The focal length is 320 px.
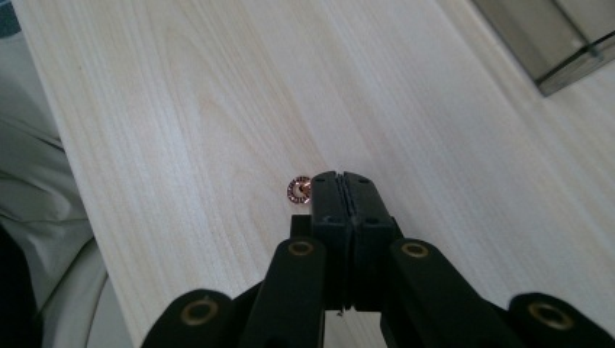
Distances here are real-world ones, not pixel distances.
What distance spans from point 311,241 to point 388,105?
0.087 m

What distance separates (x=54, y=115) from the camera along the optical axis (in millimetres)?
149

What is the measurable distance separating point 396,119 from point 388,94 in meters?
0.012

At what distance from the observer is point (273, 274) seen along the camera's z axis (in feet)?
0.208

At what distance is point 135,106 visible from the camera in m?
0.147

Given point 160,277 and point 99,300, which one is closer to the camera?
point 160,277

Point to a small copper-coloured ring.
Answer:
[299,190]

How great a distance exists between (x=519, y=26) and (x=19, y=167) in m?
0.334

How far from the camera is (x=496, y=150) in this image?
0.437 ft

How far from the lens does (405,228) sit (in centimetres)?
13.1

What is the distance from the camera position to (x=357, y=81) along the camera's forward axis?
143 millimetres

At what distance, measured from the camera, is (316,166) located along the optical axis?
137 millimetres

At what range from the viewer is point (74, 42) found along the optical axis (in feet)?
0.508

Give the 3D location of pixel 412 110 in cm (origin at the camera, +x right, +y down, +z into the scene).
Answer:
(4.7, -2.8, 13.9)

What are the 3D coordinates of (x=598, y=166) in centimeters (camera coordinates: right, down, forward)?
(12.1, -0.4, 13.0)

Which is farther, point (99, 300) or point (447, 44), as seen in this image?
point (99, 300)

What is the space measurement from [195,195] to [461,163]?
116mm

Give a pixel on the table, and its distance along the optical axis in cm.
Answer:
(180, 109), 14.6 cm
